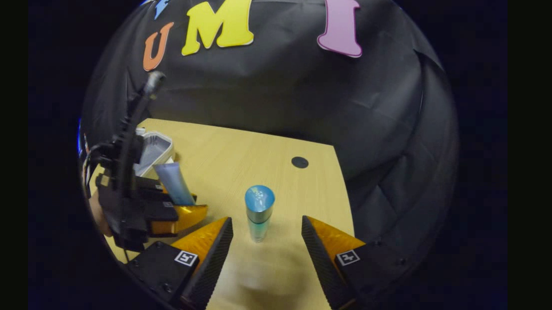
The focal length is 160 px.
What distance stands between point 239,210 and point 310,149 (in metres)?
0.362

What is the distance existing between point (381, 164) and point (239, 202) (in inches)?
28.11

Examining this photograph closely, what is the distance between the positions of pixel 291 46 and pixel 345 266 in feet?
2.036

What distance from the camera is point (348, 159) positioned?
2.378ft

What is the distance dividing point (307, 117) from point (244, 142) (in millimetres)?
270

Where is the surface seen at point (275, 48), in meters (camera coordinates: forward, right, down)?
(0.455, 0.003, -0.418)

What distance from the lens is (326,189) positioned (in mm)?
428

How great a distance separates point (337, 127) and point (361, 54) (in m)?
0.355

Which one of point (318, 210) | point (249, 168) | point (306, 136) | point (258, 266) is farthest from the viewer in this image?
point (306, 136)

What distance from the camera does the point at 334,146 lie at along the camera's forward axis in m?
0.689

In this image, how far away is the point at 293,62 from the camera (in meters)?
0.486

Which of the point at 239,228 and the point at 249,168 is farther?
the point at 249,168

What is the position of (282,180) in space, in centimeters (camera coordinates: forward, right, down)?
(44.7, 1.9, 7.9)

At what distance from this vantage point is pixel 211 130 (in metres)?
0.649

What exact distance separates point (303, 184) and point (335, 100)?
376mm

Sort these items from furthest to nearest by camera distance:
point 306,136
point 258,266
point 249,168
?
point 306,136, point 249,168, point 258,266

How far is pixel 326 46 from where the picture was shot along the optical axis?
42.2 cm

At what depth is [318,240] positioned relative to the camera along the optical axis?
10.5 centimetres

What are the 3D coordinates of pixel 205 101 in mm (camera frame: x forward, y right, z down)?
(630, -303, -268)

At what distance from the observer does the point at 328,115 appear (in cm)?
60.2

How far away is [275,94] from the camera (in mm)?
577

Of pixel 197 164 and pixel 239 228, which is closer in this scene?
pixel 239 228
